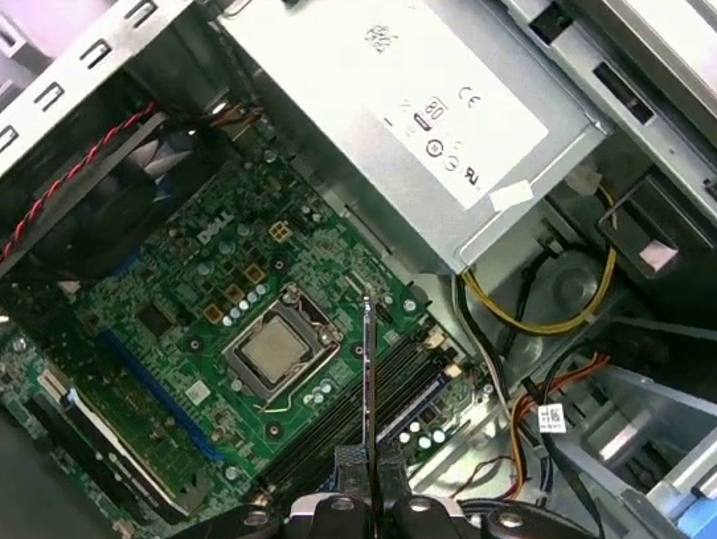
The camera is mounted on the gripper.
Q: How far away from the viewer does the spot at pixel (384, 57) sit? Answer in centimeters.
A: 19.6 centimeters
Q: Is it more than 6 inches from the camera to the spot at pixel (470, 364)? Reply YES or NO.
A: YES
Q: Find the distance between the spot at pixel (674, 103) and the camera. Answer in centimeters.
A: 18.4 centimeters
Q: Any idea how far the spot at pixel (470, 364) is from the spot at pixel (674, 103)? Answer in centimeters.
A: 19.6 centimeters
